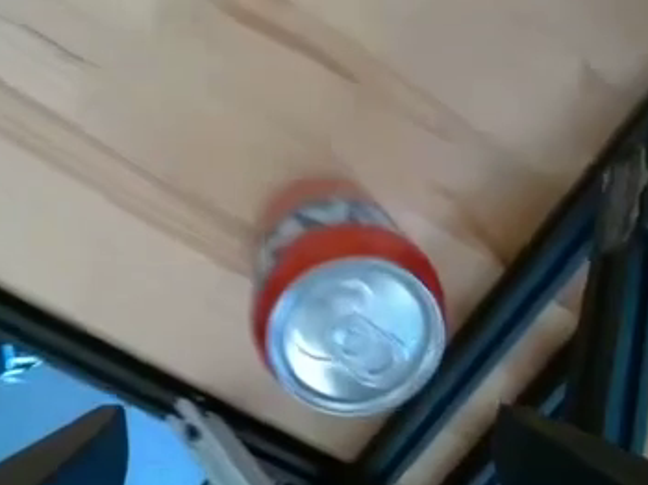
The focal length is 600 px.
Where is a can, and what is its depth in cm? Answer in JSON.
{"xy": [348, 306], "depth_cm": 18.7}
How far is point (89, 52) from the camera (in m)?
0.268
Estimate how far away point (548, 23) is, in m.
0.262
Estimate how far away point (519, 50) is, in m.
0.267
